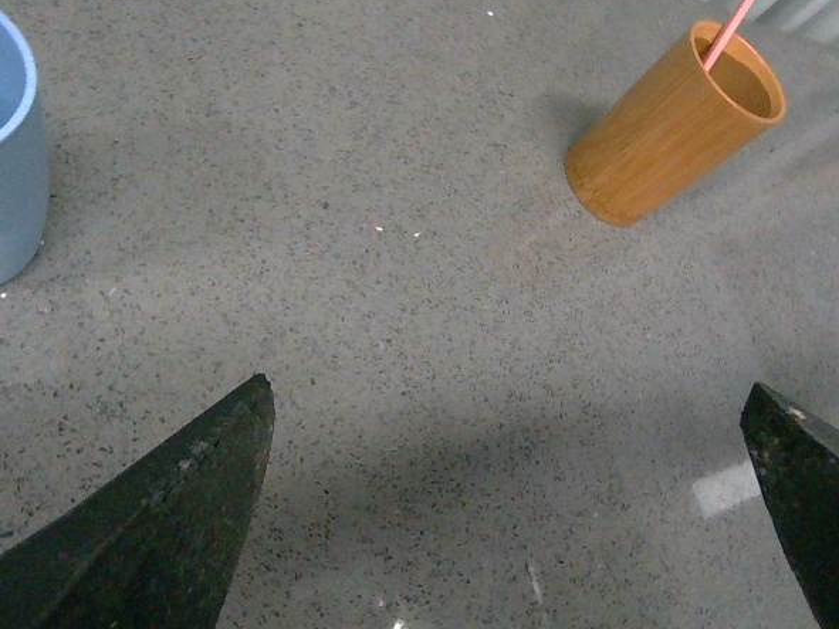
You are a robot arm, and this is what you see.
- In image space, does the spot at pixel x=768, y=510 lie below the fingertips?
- Yes.
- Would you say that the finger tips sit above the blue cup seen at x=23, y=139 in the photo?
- No.
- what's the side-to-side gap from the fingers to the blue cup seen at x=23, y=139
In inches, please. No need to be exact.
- 6 in left.
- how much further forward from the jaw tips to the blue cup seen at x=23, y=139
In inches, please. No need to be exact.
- 4 in.
